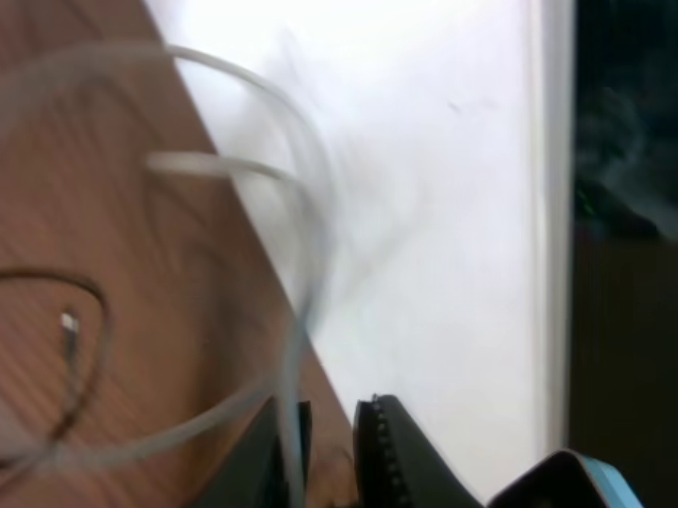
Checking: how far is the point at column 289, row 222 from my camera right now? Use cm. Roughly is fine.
About 60 cm
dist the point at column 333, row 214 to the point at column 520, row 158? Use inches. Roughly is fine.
About 9 in
